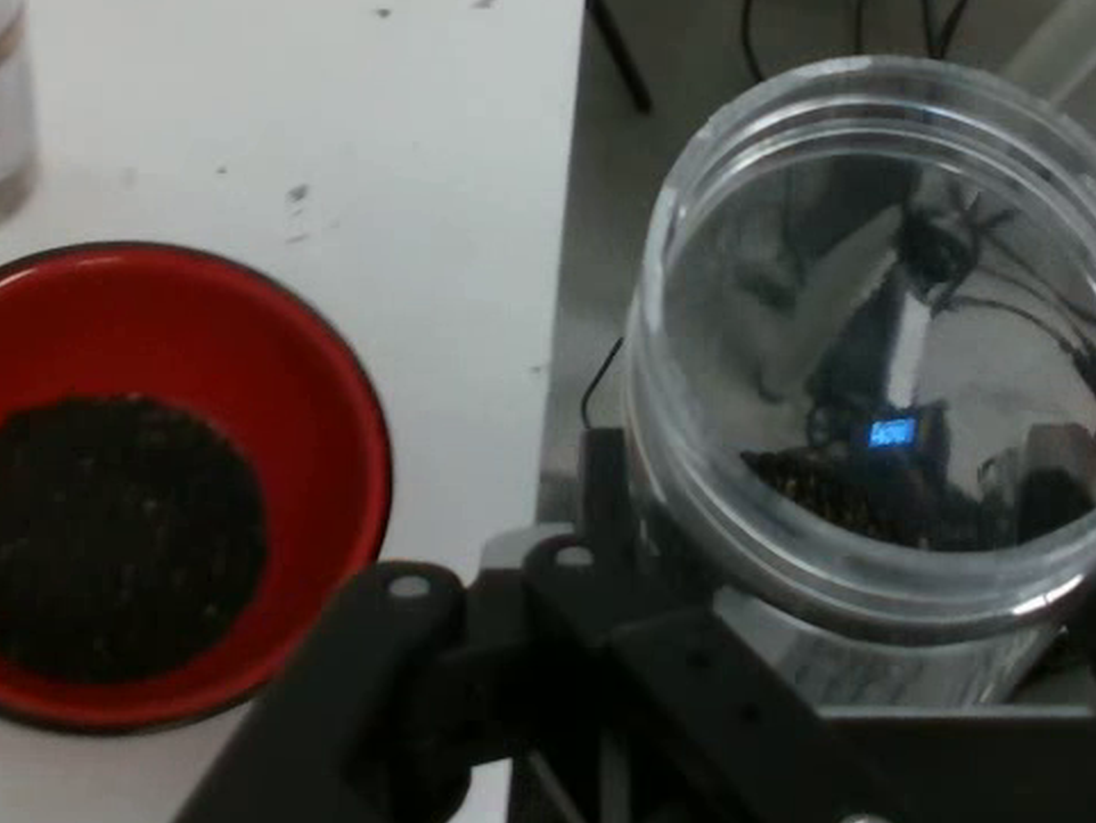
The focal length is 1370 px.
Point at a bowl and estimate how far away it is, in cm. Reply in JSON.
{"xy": [342, 409], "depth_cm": 44.7}
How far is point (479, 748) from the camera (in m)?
0.14
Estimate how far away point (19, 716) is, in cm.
37.4
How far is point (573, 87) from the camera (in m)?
0.60
